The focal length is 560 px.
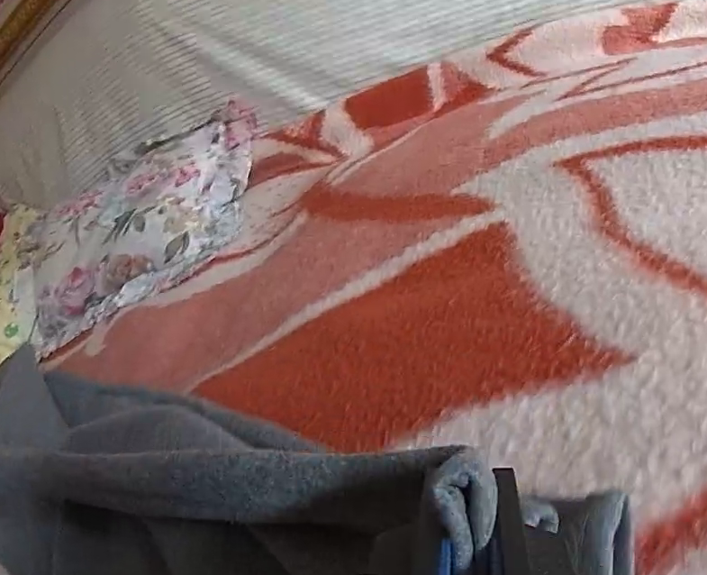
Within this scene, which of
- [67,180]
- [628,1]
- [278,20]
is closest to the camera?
[628,1]

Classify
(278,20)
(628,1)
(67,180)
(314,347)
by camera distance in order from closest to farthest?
(314,347), (628,1), (278,20), (67,180)

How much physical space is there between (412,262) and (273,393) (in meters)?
0.129

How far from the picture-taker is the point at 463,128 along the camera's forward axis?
52.8 cm

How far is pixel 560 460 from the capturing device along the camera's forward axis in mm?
178

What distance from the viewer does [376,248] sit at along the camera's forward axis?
1.379 ft

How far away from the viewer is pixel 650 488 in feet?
0.491

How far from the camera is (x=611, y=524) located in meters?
0.133

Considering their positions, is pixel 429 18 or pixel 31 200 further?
pixel 31 200

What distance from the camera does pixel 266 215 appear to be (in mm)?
675

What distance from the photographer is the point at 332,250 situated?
462mm

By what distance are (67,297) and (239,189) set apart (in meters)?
0.308

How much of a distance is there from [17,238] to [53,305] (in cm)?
25.5

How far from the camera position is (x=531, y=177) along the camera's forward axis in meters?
0.371

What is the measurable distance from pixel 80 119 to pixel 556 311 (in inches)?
33.69

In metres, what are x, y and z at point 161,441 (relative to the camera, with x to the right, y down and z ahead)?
(-0.088, 0.065, 0.232)

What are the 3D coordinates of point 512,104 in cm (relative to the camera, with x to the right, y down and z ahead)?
(15.5, -19.1, 53.4)

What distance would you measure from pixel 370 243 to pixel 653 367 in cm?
27.3

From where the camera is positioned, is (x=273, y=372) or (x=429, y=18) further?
(x=429, y=18)

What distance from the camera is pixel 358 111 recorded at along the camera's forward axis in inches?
27.89

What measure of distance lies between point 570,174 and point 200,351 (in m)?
0.333

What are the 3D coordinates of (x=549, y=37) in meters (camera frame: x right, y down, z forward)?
(0.222, -0.309, 0.596)

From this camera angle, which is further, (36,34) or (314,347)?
(36,34)
